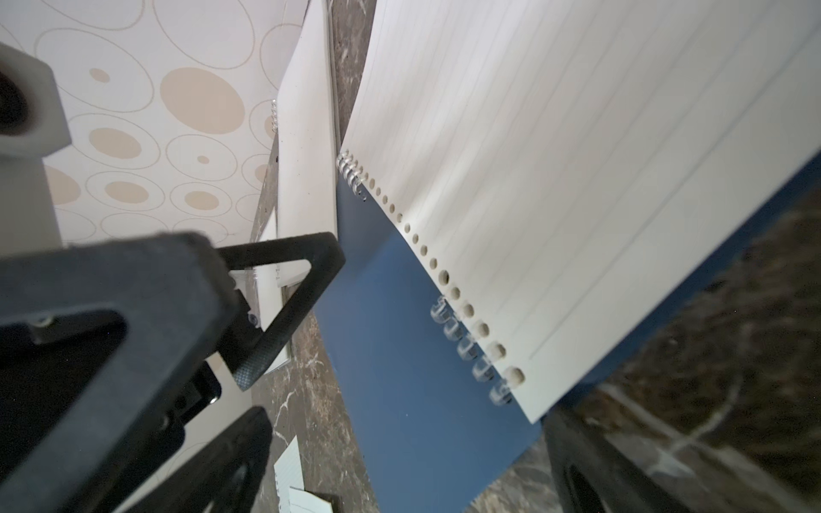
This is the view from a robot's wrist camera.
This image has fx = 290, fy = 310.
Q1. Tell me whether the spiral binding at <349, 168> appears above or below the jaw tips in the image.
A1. above

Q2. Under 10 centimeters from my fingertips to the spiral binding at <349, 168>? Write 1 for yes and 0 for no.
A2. 0

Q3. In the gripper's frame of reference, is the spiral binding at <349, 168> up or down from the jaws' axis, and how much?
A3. up by 4.4 centimeters

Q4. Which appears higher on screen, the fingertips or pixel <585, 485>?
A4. the fingertips

